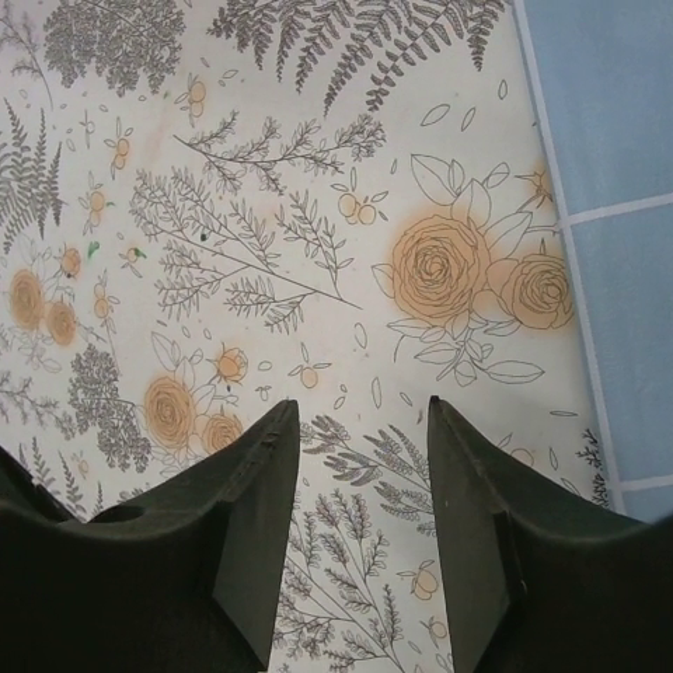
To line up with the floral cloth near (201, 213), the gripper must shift left.
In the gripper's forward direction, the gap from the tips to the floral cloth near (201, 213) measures 14cm.
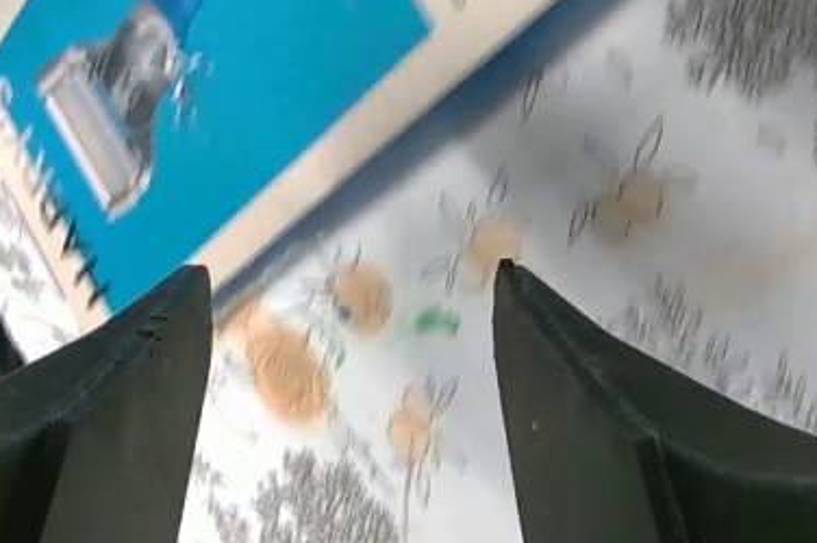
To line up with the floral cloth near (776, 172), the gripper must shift right.
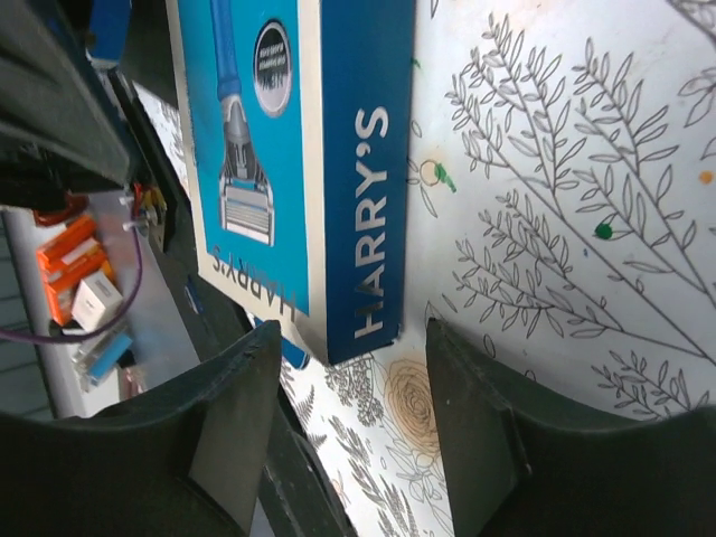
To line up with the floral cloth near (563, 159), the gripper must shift right.
